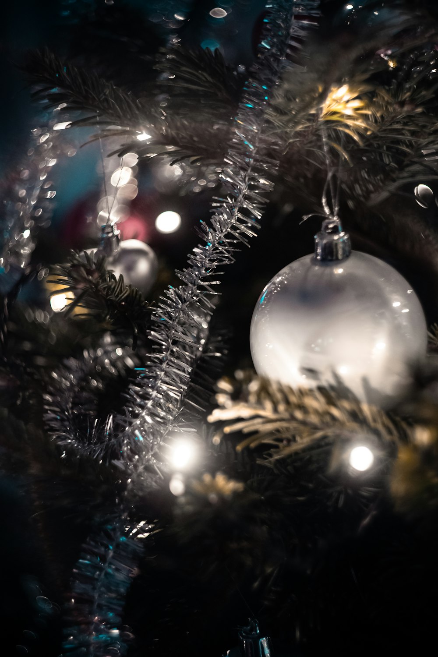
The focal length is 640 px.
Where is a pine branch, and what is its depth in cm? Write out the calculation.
Pixel: (298, 418)
Endpoints: (214, 410), (407, 428)
Size in the image = sqrt((407 - 214)**2 + (428 - 410)**2) = 194 px
True size ~ 5.9 cm
Depth = focal length * true size / size in the image = 640 * 5.9 / 194 = 19.5 cm
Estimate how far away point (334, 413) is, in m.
0.192
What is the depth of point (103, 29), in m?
0.320
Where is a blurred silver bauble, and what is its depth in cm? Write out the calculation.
Pixel: (339, 323)
Endpoints: (259, 299), (425, 349)
Size in the image = sqrt((425 - 259)**2 + (349 - 299)**2) = 173 px
True size ~ 6.1 cm
Depth = focal length * true size / size in the image = 640 * 6.1 / 173 = 22.6 cm
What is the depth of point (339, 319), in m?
0.220
